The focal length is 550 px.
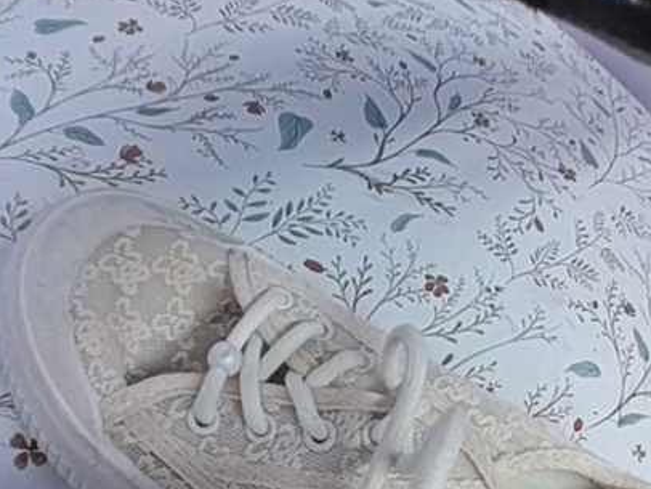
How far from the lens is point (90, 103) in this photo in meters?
0.26

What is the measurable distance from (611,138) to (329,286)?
0.34 metres

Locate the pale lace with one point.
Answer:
(404,440)

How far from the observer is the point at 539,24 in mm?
553

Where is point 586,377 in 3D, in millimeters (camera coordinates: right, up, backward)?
(136, -69, -257)

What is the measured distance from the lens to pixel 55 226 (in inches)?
6.08

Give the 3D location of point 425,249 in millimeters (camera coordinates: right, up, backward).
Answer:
(50, -2, -273)

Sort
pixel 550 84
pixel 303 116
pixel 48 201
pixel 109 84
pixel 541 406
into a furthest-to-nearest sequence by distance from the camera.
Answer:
pixel 550 84 > pixel 303 116 > pixel 109 84 > pixel 541 406 > pixel 48 201

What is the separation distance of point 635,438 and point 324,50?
0.31 m

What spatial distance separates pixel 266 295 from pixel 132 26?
23.0cm

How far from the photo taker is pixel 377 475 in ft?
0.41

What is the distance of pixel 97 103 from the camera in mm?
260

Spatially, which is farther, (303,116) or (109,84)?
(303,116)

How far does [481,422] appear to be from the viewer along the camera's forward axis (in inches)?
5.79

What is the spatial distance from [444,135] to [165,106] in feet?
0.57

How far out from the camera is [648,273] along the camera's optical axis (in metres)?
0.34

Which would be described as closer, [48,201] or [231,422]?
[231,422]

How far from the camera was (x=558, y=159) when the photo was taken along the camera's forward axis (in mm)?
379
